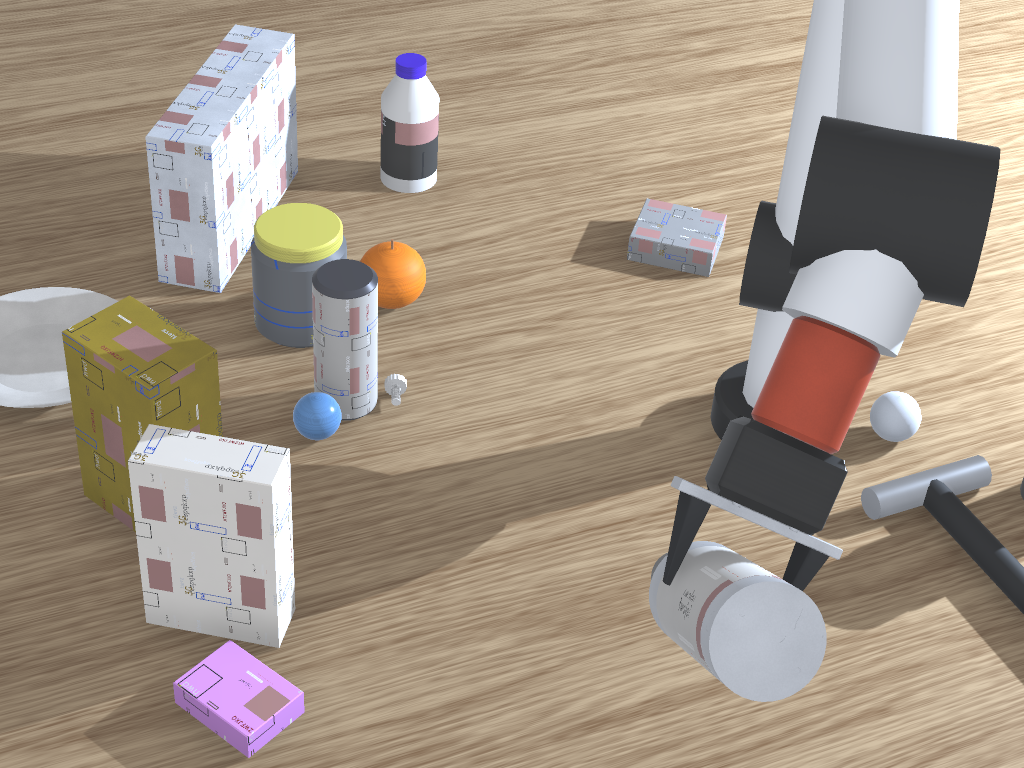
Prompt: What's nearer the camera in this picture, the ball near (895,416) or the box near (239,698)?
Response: The box.

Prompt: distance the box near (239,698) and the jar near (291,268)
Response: About 0.42 meters.

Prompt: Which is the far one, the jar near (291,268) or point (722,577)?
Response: The jar near (291,268).

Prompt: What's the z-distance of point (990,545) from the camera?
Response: About 1.31 meters.

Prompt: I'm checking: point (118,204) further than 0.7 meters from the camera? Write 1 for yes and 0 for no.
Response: 1

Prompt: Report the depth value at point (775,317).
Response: About 1.35 meters.

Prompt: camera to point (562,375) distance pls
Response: About 1.49 meters.

